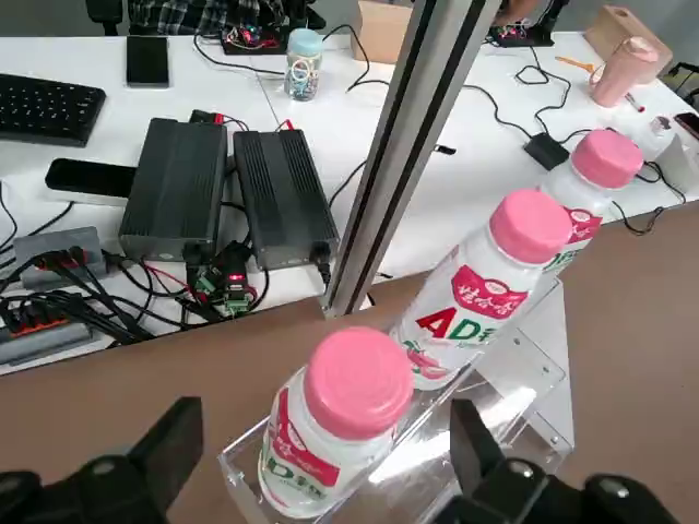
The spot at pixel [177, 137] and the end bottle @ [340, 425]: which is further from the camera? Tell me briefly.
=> That's the spot at pixel [177, 137].
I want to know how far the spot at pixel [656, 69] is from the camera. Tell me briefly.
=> 114.4 centimetres, roughly.
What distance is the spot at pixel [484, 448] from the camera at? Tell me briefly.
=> The camera is 10.8 centimetres from the spot at pixel [484, 448].
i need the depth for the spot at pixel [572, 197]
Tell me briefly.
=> It's about 29.2 centimetres away.
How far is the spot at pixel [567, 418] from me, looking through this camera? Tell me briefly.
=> 51.4 centimetres, roughly.
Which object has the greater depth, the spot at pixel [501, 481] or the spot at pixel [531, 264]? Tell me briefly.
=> Probably the spot at pixel [531, 264].
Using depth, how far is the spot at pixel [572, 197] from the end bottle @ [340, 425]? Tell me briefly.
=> About 23.7 centimetres apart.
